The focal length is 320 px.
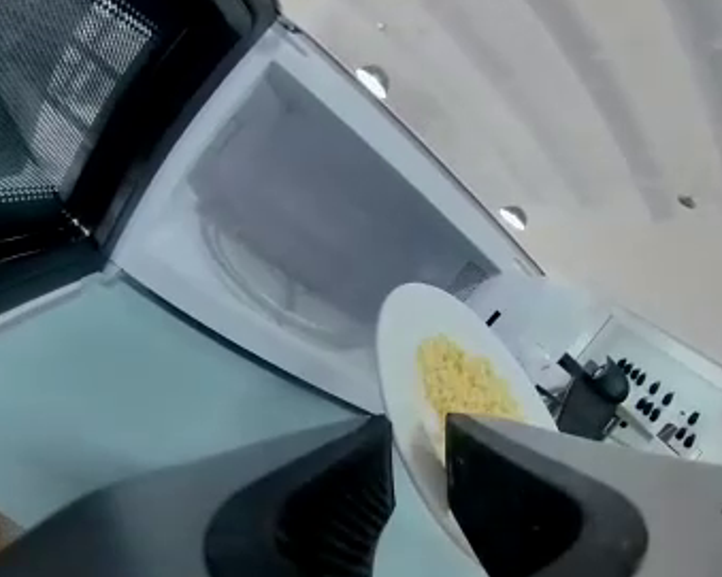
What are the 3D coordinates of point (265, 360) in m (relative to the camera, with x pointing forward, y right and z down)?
(0.331, -0.099, 0.074)

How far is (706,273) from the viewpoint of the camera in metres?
2.93

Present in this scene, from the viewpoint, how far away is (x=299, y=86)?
0.22 meters

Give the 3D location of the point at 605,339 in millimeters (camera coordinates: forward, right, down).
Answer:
(4960, 4530, 1064)

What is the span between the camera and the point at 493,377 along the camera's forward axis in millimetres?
161

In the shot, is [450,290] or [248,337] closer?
[248,337]

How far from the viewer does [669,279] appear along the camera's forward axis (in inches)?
134.19

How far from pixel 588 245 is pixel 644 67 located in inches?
128.47

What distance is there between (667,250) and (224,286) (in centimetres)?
571.5

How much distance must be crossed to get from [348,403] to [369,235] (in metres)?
0.29

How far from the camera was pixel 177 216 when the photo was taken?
0.32 m

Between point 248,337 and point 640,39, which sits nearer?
point 248,337

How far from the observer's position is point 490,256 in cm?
29.1

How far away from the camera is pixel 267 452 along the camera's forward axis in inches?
3.46

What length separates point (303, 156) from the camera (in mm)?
480

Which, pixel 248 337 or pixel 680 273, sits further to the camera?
pixel 680 273

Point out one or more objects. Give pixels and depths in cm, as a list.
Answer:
- plate [405,333]: 14.2 cm

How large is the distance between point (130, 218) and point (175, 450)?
0.17m
